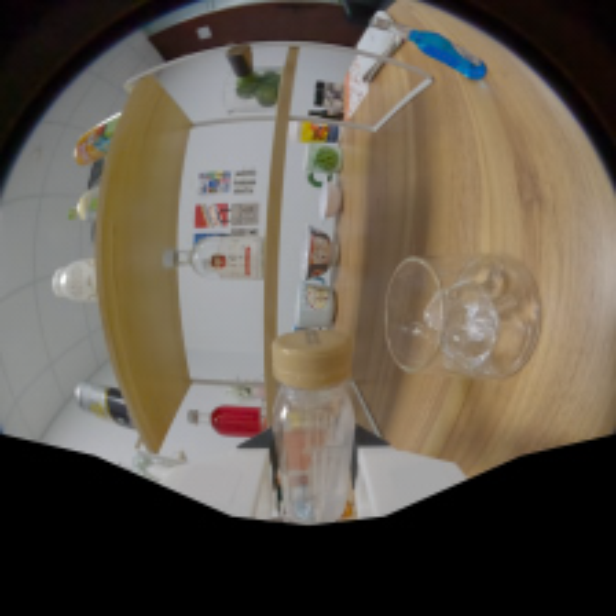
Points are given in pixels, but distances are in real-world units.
The Euclidean distance from the spot at 224,284 to the spot at 292,196 measures 0.96 metres.
Along the camera's viewing axis, the spot at 248,147 is 1.68 metres out.
As far as I can tell, the spot at 400,411 is 0.26 metres from the camera.
